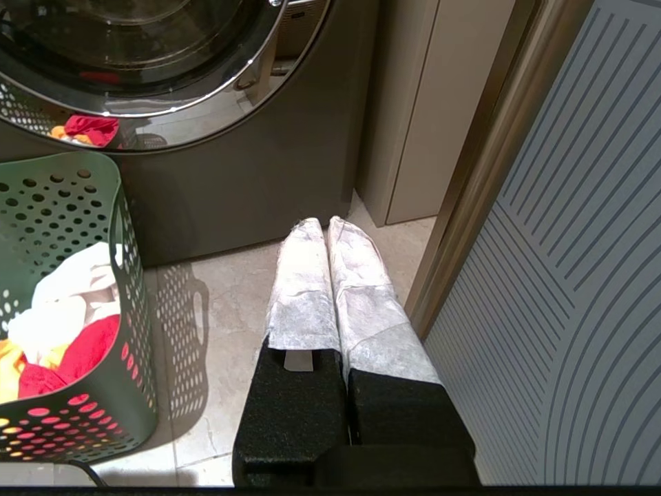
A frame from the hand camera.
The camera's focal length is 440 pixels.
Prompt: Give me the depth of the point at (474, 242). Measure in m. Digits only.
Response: 0.472

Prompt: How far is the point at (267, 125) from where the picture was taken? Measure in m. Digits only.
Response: 0.674

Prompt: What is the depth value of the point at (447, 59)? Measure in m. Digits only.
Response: 0.665

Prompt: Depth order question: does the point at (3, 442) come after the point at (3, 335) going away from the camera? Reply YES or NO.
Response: NO

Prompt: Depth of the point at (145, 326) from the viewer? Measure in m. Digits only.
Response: 0.611

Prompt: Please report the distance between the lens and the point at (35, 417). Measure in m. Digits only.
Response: 0.415

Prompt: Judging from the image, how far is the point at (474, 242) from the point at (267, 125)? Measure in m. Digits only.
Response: 0.366

